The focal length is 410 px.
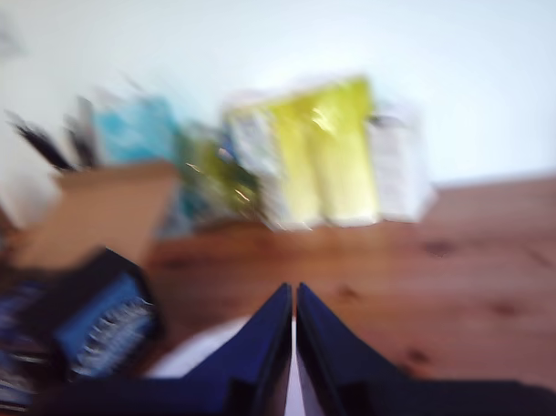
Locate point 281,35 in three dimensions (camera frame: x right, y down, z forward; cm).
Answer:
(0.5, -27.0, 65.0)

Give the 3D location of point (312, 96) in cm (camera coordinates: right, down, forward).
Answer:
(4.8, -15.7, 58.1)

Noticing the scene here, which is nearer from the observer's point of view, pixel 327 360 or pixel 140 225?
pixel 327 360

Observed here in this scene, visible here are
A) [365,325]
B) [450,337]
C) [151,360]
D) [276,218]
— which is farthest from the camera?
[276,218]

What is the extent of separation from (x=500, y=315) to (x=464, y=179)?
1.125ft

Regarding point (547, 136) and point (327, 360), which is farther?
point (547, 136)

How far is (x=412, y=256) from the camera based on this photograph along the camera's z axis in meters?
0.523

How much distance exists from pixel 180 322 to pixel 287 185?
10.21 inches

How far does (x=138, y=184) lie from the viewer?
1.876ft

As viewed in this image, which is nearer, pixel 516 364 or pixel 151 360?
pixel 516 364

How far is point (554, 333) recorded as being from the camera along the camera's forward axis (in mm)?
350

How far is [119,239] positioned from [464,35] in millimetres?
548

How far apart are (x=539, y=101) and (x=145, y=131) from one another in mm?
626

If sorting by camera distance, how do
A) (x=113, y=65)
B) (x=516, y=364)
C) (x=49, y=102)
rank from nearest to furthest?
1. (x=516, y=364)
2. (x=113, y=65)
3. (x=49, y=102)

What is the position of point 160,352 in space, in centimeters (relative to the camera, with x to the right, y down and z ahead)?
(-13.3, 16.4, 47.2)

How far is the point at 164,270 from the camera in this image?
67.8 centimetres

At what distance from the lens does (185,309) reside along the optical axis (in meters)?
0.545

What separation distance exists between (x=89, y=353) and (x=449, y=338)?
1.123 feet

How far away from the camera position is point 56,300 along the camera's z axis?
1.325 ft

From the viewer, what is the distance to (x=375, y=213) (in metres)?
0.646

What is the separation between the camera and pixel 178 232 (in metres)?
0.794

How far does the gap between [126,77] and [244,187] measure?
11.59 inches

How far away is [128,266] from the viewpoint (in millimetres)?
468
